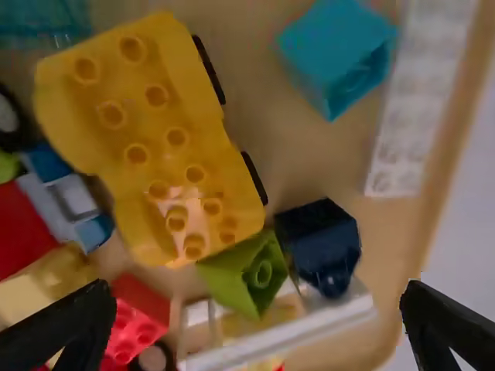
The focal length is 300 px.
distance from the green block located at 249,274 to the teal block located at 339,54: 106 mm.
